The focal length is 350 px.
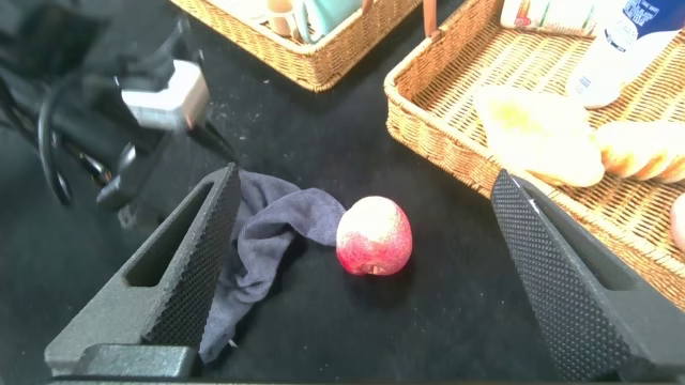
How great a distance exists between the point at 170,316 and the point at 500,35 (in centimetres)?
48.8

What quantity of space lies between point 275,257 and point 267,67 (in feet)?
0.924

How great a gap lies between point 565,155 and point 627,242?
79mm

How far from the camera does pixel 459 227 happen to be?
0.345 meters

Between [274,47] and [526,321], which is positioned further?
[274,47]

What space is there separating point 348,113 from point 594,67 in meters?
0.257

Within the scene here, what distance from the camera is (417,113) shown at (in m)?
0.329

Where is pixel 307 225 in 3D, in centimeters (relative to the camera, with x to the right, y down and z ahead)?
(-3.3, 2.9, 35.3)

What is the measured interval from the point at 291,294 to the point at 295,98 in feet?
0.815

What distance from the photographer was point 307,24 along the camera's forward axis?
424mm

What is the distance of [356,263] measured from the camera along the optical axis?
0.299 m

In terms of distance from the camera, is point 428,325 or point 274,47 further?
point 274,47

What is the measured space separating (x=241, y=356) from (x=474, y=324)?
215mm

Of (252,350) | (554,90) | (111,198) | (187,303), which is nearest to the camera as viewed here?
(187,303)

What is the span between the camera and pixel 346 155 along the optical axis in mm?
400

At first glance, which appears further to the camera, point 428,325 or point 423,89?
point 423,89

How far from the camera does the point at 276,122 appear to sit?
43.8 centimetres

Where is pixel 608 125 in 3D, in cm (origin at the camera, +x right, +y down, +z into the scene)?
(24.0, -6.3, 30.7)

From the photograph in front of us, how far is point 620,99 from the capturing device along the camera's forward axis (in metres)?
0.380

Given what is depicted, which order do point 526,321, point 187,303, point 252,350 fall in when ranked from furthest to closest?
1. point 252,350
2. point 526,321
3. point 187,303

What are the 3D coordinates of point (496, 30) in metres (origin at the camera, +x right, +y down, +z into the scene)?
(0.198, -0.210, 0.437)

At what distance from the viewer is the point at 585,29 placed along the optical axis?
39.2 cm

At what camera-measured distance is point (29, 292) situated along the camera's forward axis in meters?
0.385
